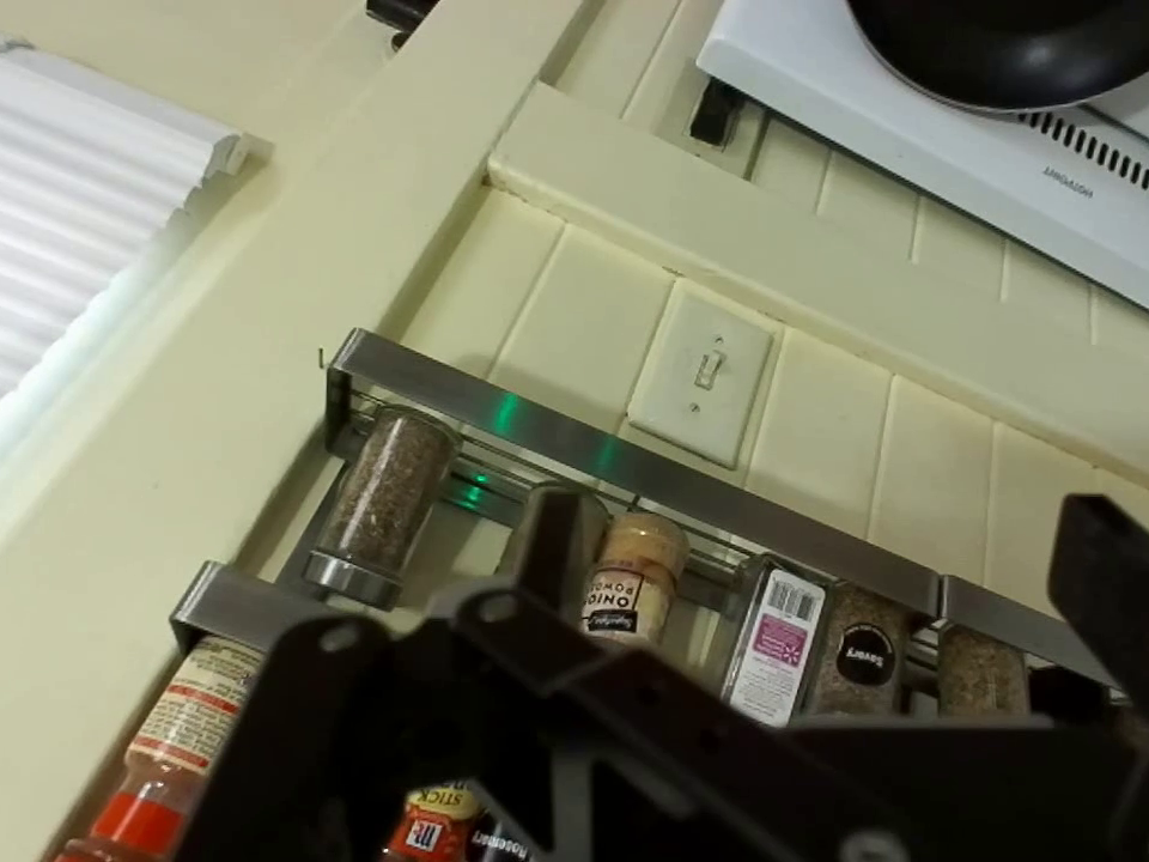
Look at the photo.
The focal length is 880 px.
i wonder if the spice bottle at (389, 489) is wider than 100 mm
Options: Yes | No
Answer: No
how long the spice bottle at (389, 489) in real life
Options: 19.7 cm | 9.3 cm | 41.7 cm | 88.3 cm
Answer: 9.3 cm
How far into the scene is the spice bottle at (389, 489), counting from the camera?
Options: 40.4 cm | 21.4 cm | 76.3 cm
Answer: 40.4 cm
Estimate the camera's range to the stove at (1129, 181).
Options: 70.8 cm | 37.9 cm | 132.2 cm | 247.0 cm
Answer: 70.8 cm
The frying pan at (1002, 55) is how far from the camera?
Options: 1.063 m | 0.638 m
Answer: 0.638 m
